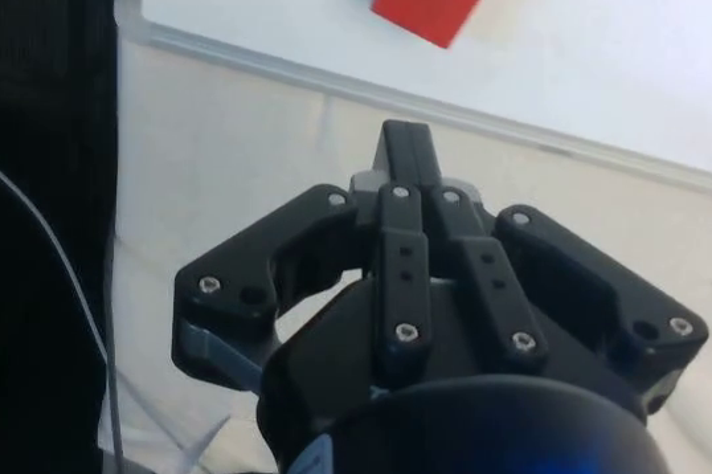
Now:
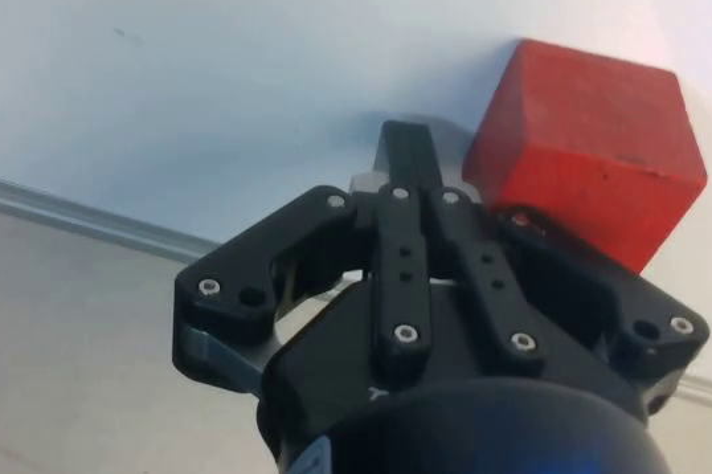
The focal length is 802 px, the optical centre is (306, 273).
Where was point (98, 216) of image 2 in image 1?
[220, 47]
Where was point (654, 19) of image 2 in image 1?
out of view
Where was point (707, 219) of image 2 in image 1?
[588, 11]
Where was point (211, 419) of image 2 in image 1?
hidden
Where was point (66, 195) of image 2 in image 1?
[202, 32]
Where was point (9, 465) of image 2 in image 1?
[146, 283]
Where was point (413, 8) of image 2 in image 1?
out of view
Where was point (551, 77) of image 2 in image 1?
out of view
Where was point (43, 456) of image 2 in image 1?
[170, 271]
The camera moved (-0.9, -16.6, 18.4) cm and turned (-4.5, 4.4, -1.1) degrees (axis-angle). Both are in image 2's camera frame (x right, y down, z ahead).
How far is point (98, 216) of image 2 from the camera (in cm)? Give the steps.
Same point in image 1: (220, 47)
Lens distortion: small
With the camera's turn undone = (220, 47) rotated by (4.5, -4.4, 1.1) degrees = (159, -28)
Parallax in y = -28 - 216 = -244 px
Pixels from centre = -28 - 273 = -301 px
Depth = (focal length * move down - pixels from centre * move ahead) / parallax = (802 * (-16.6) - (-301) * 18.4) / (-244) = (-13313.2 - (-5538.4)) / (-244) = -7774.8 / (-244) = 31.9 cm
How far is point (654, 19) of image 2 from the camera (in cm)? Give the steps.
Same point in image 1: out of view, so can't triangulate
Depth: about 23.2 cm
